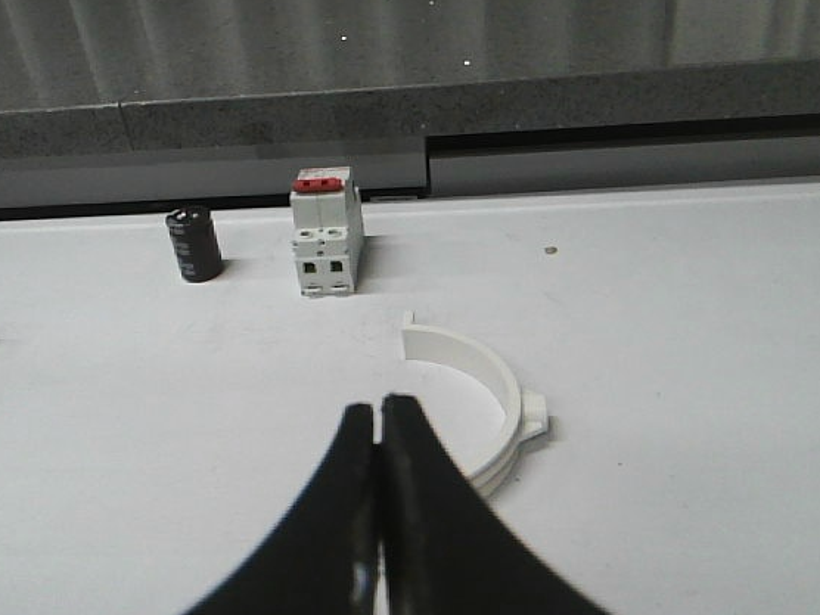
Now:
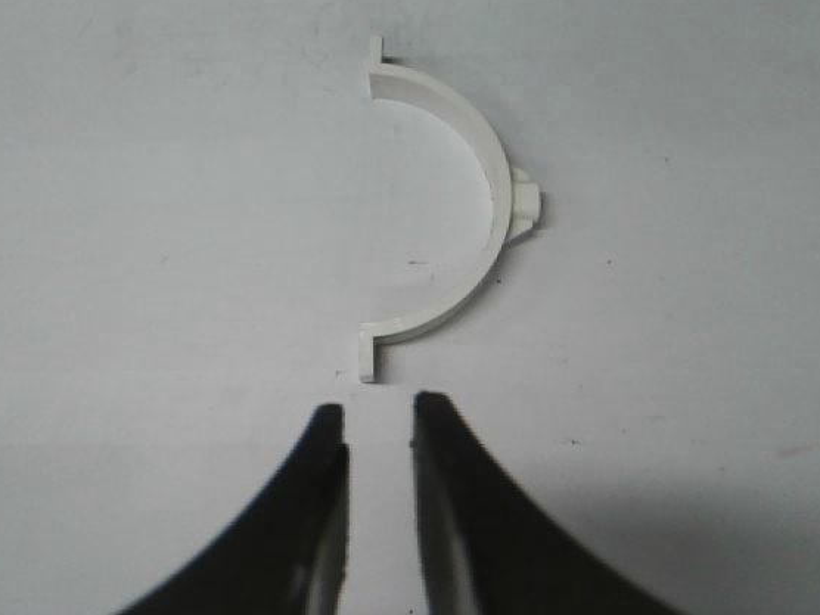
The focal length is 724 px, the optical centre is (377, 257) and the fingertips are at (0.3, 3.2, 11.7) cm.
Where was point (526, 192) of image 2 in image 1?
[534, 400]
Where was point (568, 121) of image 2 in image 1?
[569, 371]
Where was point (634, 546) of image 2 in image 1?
out of view
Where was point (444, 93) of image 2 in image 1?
[462, 339]
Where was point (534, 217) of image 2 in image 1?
[543, 421]
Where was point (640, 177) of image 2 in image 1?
[636, 406]
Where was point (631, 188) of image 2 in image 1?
[630, 413]
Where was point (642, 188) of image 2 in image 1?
[639, 413]
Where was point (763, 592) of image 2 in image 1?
out of view
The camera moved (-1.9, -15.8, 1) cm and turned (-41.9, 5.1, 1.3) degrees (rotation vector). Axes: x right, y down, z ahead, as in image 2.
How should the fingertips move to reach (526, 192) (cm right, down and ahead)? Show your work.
Same point in image 1: (534, 400)
Lens distortion: small
Without the rotation = (534, 400) rotated by (41.9, -5.1, -1.3) degrees = (479, -175)
Disparity in y = -175 - 192 = -367 px
Pixels from centre = -175 - 257 = -432 px
Depth = (focal length * move down - pixels from centre * move ahead) / disparity = (724 * (-15.8) - (-432) * 1) / (-367) = (-11439.2 - (-432)) / (-367) = -11007.2 / (-367) = 30.0 cm
Right of the camera = (x - centre x) * depth / focal length = (526 - 377) * 30.0 / 724 = 6.2 cm
Down from the camera = (y - centre y) * depth / focal length = (192 - 257) * 30.0 / 724 = -2.7 cm
From the fingertips = (right, down, depth) - fingertips = (6.2, -2.7, 30.0) - (0.3, 3.2, 11.7) = (5.9, -5.9, 18.3) cm
Would the fingertips close on that exact spot? no
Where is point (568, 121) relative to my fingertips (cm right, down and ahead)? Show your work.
Same point in image 1: (569, 371)
Lens distortion: small
Without the rotation = (569, 371) rotated by (41.9, -5.1, -1.3) degrees = (522, -214)
Disparity in y = -214 - 121 = -335 px
Pixels from centre = -214 - 257 = -471 px
Depth = (focal length * move down - pixels from centre * move ahead) / disparity = (724 * (-15.8) - (-471) * 1) / (-335) = (-11439.2 - (-471)) / (-335) = -10968.2 / (-335) = 32.7 cm
Right of the camera = (x - centre x) * depth / focal length = (568 - 377) * 32.7 / 724 = 8.6 cm
Down from the camera = (y - centre y) * depth / focal length = (121 - 257) * 32.7 / 724 = -6.1 cm
From the fingertips = (right, down, depth) - fingertips = (8.6, -6.1, 32.7) - (0.3, 3.2, 11.7) = (8.3, -9.3, 21.0) cm
Would the fingertips close on that exact spot? no
